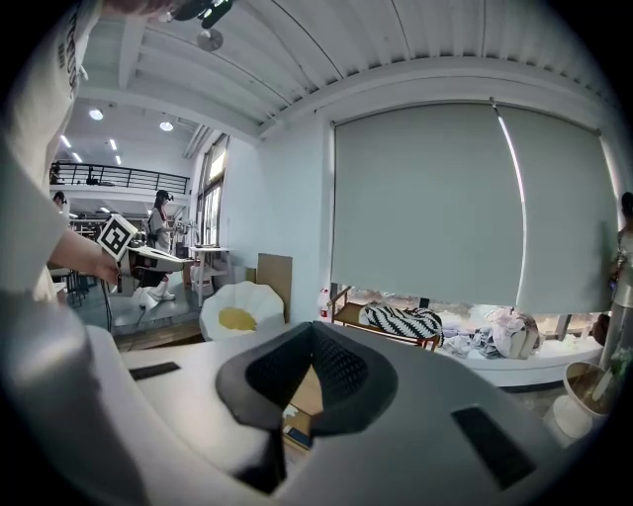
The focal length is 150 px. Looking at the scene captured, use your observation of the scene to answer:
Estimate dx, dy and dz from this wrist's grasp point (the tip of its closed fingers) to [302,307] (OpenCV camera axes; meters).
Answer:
(-0.139, 0.544, 1.411)

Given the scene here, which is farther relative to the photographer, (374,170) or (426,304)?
(374,170)

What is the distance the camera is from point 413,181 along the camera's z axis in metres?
1.071

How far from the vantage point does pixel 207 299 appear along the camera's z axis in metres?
1.371

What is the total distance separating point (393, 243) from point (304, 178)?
1.081m

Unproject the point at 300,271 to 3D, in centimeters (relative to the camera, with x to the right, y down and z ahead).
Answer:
(-16.3, 20.8, 152.4)

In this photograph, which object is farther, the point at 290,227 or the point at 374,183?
the point at 290,227

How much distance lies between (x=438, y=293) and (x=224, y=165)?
15.154 ft

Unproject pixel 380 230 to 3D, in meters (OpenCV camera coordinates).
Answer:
(0.566, -0.179, 1.260)

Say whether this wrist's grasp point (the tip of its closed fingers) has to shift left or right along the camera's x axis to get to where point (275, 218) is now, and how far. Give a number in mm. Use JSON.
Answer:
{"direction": "left", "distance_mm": 472}

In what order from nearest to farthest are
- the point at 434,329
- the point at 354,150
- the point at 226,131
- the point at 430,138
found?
the point at 434,329
the point at 430,138
the point at 354,150
the point at 226,131

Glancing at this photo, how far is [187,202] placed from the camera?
4565 millimetres

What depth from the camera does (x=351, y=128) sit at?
52.92 inches

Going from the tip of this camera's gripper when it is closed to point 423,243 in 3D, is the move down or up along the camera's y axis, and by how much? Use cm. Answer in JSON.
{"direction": "up", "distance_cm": 11.3}

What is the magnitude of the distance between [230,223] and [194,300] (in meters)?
1.355

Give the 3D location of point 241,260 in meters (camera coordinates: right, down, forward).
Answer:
(-1.133, 0.143, 2.155)

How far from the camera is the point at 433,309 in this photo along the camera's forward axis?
1.122 metres

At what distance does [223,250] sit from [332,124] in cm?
201.5

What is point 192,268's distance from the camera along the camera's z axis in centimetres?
203.7

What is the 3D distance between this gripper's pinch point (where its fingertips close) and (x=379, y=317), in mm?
890

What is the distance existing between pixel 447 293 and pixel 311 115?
7.455 feet

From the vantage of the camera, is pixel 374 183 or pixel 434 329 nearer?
pixel 434 329

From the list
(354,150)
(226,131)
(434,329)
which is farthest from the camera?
(226,131)

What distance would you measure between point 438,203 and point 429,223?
0.610ft

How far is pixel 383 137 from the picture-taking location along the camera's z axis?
46.25 inches

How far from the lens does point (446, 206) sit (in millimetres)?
939

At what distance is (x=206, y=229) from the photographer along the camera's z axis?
3.858 metres
